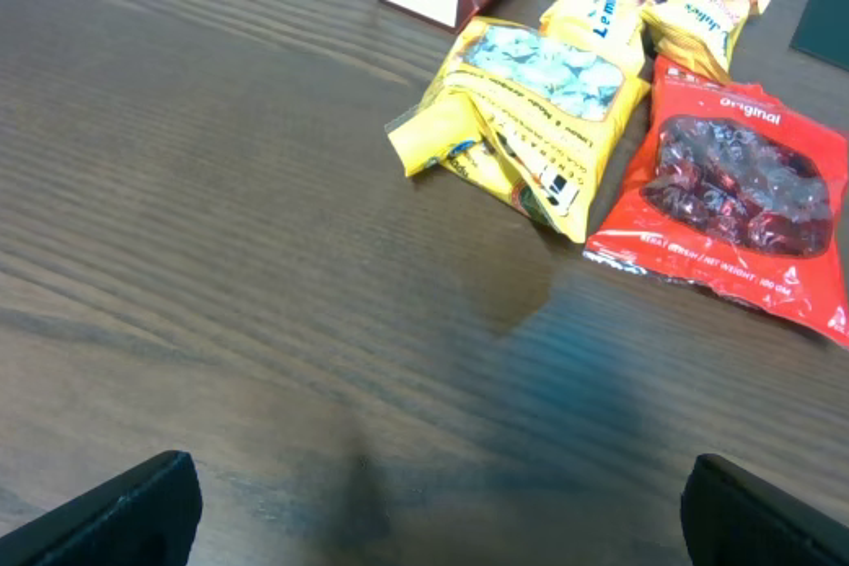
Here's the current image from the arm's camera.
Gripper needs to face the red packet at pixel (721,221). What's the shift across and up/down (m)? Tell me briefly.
Slide 0.123 m right and 0.000 m up.
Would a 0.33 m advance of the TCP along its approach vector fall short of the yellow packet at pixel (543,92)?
no
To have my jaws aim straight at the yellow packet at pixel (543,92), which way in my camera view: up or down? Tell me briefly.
Move the hand up.
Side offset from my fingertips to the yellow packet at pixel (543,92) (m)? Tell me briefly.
Looks like 0.050 m right.
